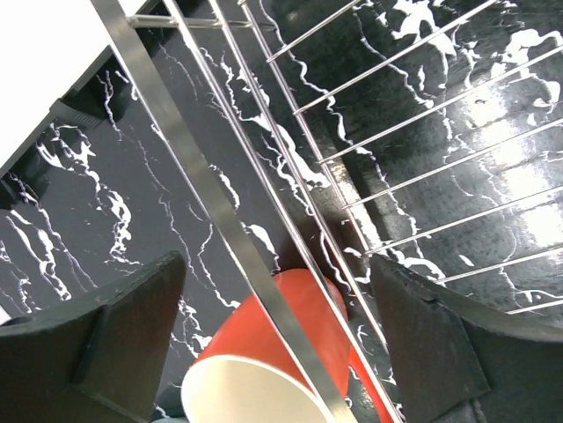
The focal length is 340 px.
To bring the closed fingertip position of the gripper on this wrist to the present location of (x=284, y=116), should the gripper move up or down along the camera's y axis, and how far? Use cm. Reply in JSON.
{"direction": "up", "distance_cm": 8.0}

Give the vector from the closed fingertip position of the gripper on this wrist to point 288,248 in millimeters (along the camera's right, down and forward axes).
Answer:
(6, 4, 96)

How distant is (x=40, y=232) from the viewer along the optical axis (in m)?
0.32

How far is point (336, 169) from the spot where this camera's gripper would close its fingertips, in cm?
8.7

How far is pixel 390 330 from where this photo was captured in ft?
0.41

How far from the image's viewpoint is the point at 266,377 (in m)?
0.22

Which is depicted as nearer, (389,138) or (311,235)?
(389,138)

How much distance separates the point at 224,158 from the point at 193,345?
18.3 cm

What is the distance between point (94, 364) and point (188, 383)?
0.380 feet

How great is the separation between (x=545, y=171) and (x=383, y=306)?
0.12 meters

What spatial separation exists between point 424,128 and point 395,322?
0.386ft

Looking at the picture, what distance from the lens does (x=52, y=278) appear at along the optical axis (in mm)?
343

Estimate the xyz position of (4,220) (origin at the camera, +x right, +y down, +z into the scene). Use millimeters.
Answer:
(-273, 6, 333)

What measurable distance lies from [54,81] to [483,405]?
0.27 metres

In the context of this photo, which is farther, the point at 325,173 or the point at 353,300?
the point at 353,300

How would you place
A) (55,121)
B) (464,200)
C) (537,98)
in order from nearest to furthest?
1. (537,98)
2. (464,200)
3. (55,121)

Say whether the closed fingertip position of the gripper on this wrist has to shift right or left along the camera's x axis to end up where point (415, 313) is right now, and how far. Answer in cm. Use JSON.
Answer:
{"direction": "right", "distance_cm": 4.2}

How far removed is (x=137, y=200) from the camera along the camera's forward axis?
0.891 feet

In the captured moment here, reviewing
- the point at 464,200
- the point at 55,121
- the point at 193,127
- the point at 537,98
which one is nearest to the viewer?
the point at 537,98

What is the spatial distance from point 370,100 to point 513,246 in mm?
119

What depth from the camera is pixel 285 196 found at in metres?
0.23

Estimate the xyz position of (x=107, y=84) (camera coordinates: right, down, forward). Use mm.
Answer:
(-124, -93, 241)

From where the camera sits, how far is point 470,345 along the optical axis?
73 millimetres

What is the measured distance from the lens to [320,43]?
190 millimetres

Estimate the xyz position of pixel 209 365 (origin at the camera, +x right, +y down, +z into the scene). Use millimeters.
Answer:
(-39, 80, 182)

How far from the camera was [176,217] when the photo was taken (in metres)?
0.27

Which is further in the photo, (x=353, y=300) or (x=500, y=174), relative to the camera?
(x=353, y=300)
